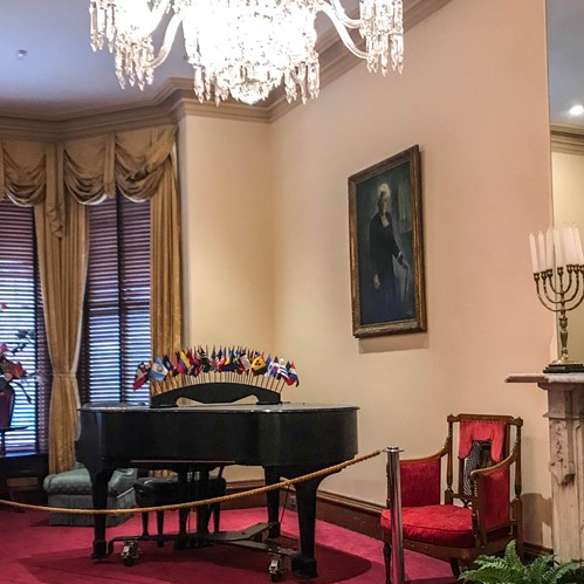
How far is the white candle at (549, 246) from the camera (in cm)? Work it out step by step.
Opposite edges: (549, 229), (550, 269)
Actual span ≈ 18.1 cm
Span in the image = sqrt((550 - 549)^2 + (269 - 229)^2) = 40 px
Focal length ≈ 800 px
Distance from the camera = focal length * actual span / span in the image = 800 * 18.1 / 40 = 362.0 cm
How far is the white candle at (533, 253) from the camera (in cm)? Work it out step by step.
Opposite edges: (531, 233), (535, 273)
Actual span ≈ 18.3 cm
Span in the image = sqrt((535 - 531)^2 + (273 - 233)^2) = 40 px
Distance from the camera = focal length * actual span / span in the image = 800 * 18.3 / 40 = 366.0 cm
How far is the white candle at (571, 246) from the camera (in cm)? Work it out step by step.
Opposite edges: (571, 226), (574, 265)
Actual span ≈ 17.1 cm
Span in the image = sqrt((574 - 571)^2 + (265 - 226)^2) = 39 px
Distance from the camera = focal length * actual span / span in the image = 800 * 17.1 / 39 = 350.8 cm
